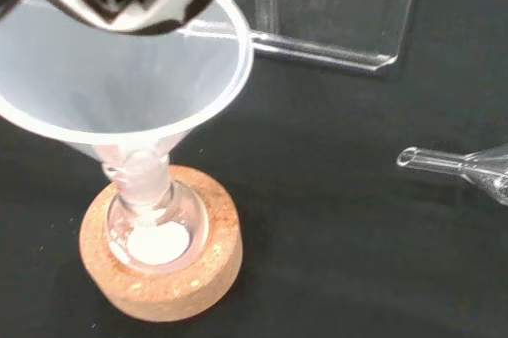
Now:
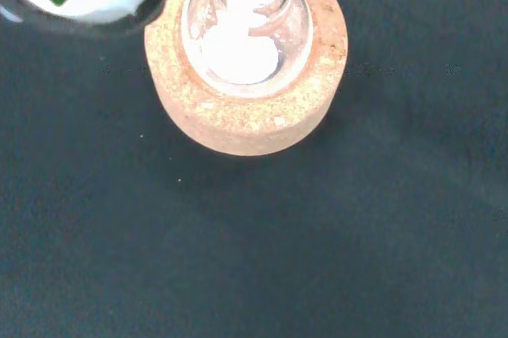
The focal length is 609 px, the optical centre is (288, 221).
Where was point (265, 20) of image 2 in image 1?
[164, 211]
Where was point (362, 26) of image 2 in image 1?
[254, 199]
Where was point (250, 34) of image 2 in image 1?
[158, 224]
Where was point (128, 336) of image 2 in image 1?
out of view
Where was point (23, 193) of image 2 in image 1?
out of view
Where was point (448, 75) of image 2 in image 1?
[329, 218]
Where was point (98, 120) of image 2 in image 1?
[56, 322]
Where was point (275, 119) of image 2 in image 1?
[191, 283]
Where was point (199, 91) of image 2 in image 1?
[128, 277]
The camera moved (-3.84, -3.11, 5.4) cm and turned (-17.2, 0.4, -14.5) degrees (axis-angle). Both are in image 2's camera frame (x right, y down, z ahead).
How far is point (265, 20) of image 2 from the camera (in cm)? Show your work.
In image 1: (164, 211)
Lens distortion: small
With the camera's turn undone = (164, 211) rotated by (17.2, -0.4, 14.5) degrees = (183, -11)
Shift in x = 183 - 265 = -82 px
Pixels from centre = 183 - 288 = -105 px
Depth = (focal length × move right - pixels from centre × move ahead) / shift = (609 × (-3.84) - (-105) × 5.4) / (-82) = (-2338.56 - (-567)) / (-82) = -1771.56 / (-82) = 21.6 cm
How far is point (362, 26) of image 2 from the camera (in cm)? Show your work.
In image 1: (254, 199)
Lens distortion: small
With the camera's turn undone = (254, 199) rotated by (17.2, -0.4, 14.5) degrees = (279, 1)
Shift in x = 279 - 362 = -83 px
Pixels from centre = 279 - 288 = -9 px
Depth = (focal length × move right - pixels from centre × move ahead) / shift = (609 × (-3.84) - (-9) × 5.4) / (-83) = (-2338.56 - (-48.6)) / (-83) = -2289.96 / (-83) = 27.6 cm
